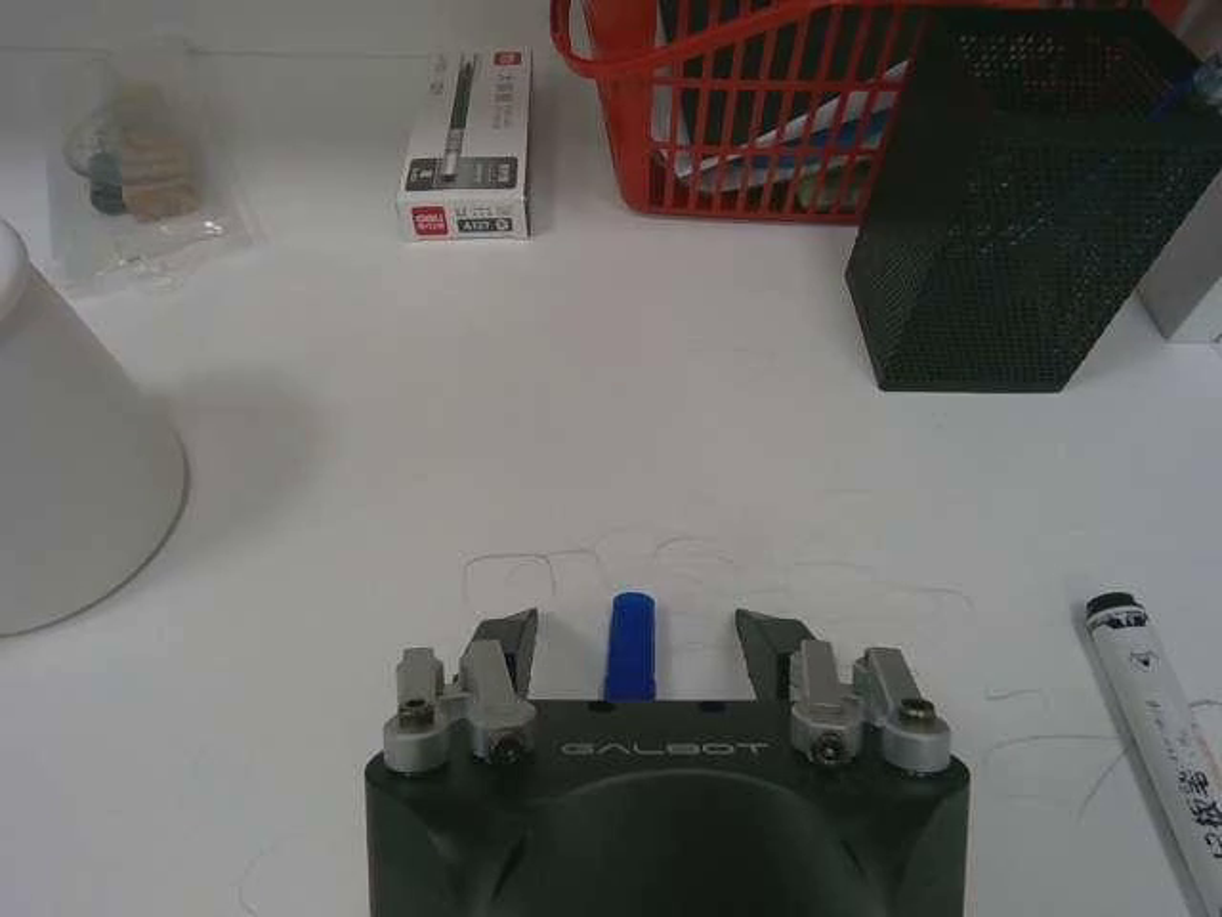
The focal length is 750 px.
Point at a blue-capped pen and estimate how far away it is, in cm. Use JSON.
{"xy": [631, 648], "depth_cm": 20.6}
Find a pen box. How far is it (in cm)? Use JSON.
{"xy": [468, 144], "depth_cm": 34.8}
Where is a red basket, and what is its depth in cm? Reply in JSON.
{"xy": [764, 98], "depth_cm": 29.0}
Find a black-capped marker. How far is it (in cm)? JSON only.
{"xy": [1150, 726], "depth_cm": 19.6}
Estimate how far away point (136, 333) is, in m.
0.305
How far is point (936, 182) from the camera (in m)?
0.232
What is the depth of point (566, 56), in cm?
28.9
